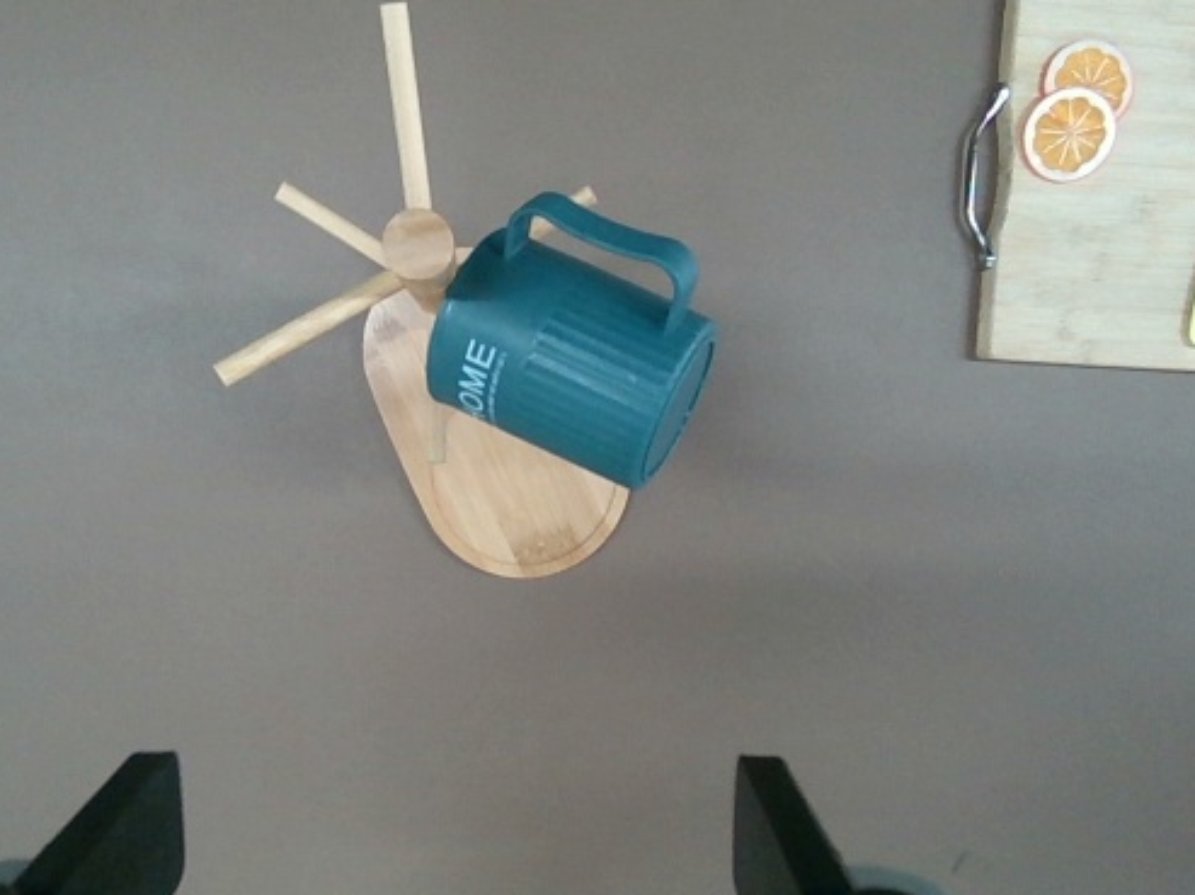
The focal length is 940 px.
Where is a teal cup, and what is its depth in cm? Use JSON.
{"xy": [587, 362], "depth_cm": 35.4}
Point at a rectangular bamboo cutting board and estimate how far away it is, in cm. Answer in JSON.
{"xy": [1094, 277], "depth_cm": 60.7}
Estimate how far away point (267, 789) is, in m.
0.627
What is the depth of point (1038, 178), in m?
0.599
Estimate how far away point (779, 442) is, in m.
0.623
